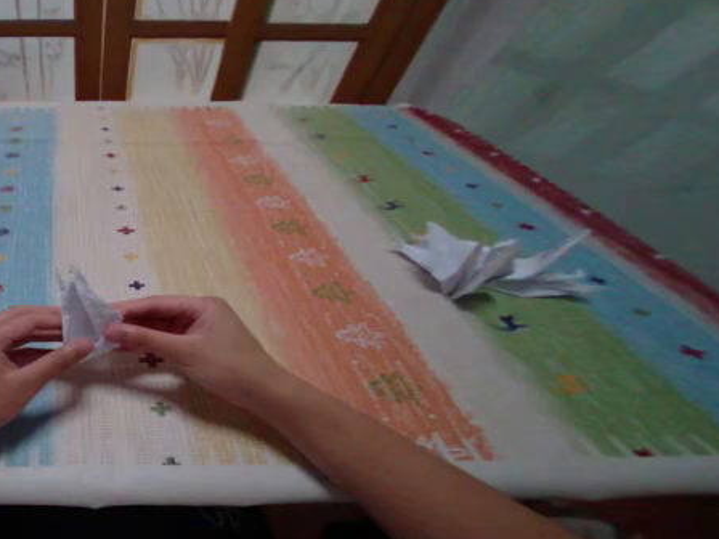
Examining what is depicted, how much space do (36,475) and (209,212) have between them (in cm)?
45.6

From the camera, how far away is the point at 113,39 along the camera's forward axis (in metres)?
1.96

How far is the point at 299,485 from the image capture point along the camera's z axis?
37.5 centimetres

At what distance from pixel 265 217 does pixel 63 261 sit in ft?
0.88

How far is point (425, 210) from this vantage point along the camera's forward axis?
779 millimetres

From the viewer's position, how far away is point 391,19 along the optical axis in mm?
2376

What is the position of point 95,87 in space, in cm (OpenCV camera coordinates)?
(-104.6, -110.8, 209.2)

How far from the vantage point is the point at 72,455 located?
12.12 inches

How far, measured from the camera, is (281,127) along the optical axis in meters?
0.93

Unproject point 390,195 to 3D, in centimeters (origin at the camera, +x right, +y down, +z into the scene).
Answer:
(3.4, -12.8, 79.0)

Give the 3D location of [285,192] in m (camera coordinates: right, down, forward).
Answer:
(-0.086, -0.136, 0.730)

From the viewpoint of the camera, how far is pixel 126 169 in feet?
2.20

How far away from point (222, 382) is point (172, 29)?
7.372 ft

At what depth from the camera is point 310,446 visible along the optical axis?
357 millimetres

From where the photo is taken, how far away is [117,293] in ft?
1.51
